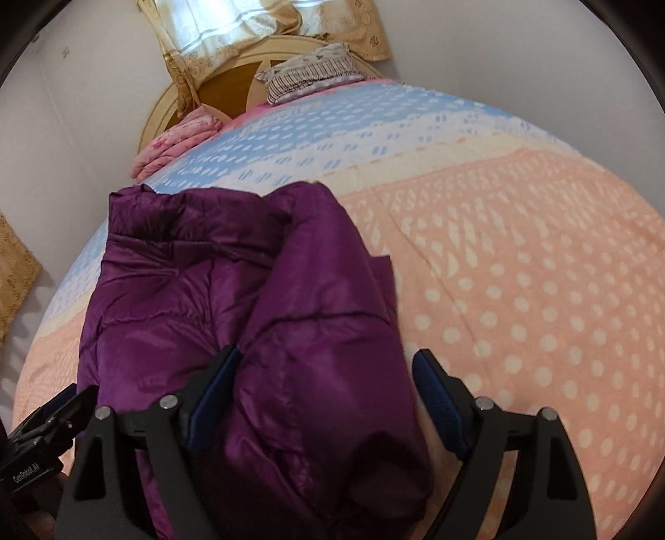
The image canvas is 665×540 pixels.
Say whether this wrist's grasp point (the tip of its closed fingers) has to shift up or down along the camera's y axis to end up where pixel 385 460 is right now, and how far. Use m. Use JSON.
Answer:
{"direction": "down", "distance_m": 0.022}

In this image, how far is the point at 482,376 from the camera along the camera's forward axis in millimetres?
98

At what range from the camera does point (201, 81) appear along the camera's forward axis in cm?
109.0

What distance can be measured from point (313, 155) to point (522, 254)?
0.334 m

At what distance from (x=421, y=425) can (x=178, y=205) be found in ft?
0.608

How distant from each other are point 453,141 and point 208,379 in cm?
36.8

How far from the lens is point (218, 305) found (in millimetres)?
130

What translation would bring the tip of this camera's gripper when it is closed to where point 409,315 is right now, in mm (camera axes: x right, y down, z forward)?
(46, -19, 7)

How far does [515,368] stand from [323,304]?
98 millimetres

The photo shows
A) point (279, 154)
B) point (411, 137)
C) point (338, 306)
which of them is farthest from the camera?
point (279, 154)

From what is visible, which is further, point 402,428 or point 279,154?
point 279,154

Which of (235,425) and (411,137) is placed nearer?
(235,425)

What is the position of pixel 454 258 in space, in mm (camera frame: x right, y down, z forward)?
(85, -17, 151)

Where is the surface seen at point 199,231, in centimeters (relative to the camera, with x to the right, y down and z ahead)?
(-8.0, -3.4, 14.7)

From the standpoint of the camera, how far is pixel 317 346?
89 millimetres

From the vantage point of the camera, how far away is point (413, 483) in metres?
0.065

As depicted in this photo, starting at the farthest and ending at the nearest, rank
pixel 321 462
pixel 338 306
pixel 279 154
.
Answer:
pixel 279 154
pixel 338 306
pixel 321 462

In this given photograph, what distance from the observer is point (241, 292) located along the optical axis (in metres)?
0.135

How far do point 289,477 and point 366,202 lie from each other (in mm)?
224

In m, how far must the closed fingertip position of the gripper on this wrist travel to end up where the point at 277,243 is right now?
0.074

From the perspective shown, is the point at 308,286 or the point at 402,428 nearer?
the point at 402,428

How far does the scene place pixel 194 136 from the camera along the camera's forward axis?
3.447 ft

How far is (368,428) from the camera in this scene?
0.071 metres

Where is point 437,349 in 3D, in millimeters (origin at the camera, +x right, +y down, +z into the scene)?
(57, 33, 117)

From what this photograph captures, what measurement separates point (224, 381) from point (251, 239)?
9.0 centimetres

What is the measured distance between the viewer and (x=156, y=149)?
1006mm

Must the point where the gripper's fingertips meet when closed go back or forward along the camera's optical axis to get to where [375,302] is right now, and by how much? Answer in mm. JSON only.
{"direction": "back", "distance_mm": 25}
